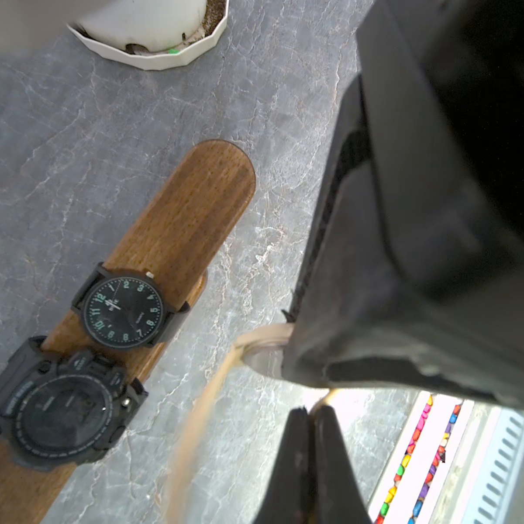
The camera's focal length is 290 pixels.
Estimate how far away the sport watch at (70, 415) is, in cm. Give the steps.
Real span ~ 6.6 cm
Endpoints: (3, 370), (114, 444)
Span in pixels = sqrt((114 - 3)**2 + (444 - 370)**2) = 133 px
Depth = focal length * real span / span in pixels = 290 * 6.6 / 133 = 14.4 cm
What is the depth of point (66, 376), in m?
0.145
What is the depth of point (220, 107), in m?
0.292
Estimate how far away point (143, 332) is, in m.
0.168
